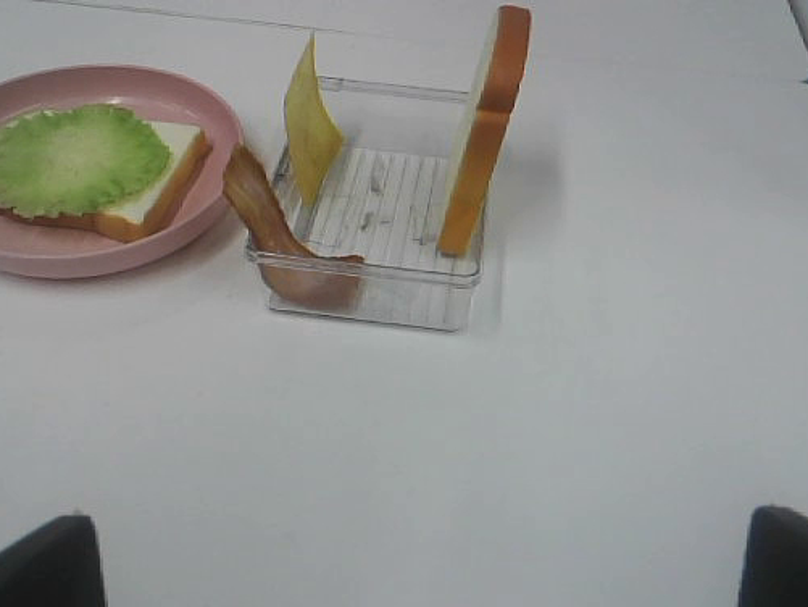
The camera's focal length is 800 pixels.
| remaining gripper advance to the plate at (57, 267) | 359 mm |
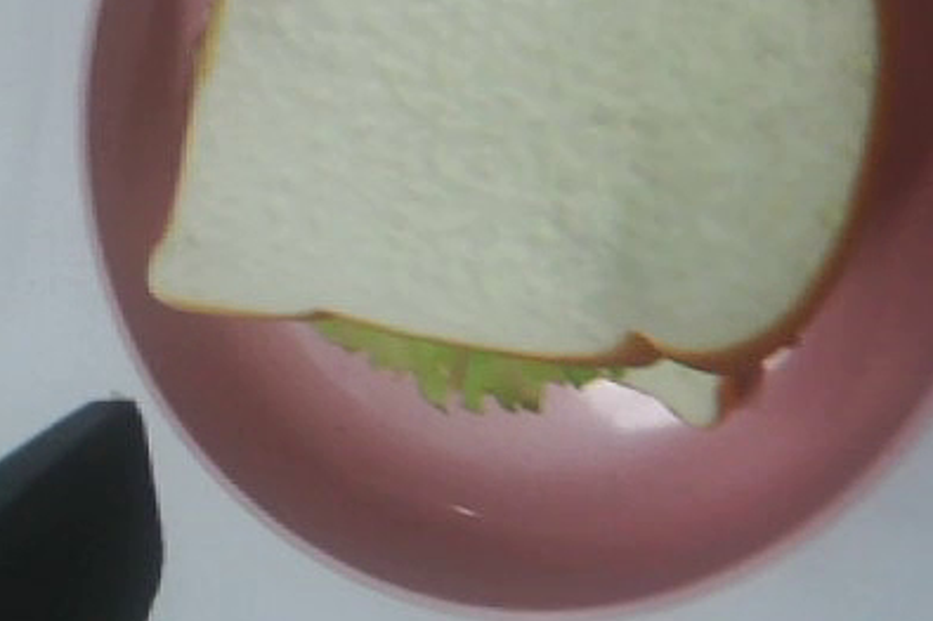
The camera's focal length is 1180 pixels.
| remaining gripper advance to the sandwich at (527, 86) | 111 mm |
